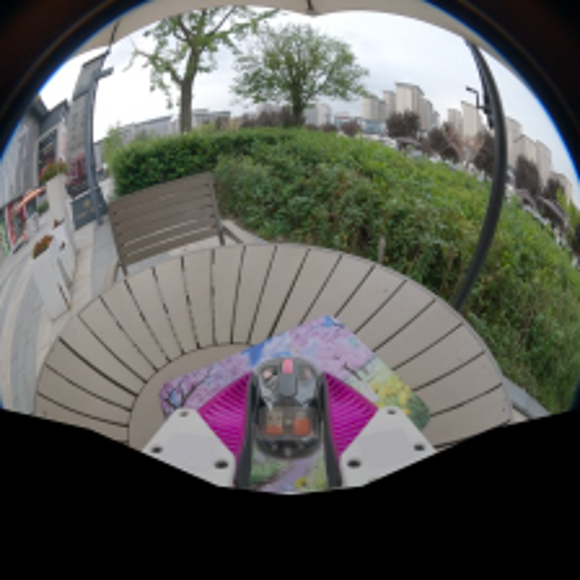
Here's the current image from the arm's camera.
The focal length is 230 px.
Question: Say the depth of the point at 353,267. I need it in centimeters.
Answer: 44.5 cm

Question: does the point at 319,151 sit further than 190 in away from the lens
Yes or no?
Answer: no

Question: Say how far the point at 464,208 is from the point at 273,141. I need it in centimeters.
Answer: 301.8 cm

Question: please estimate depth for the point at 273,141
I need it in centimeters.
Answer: 311.5 cm

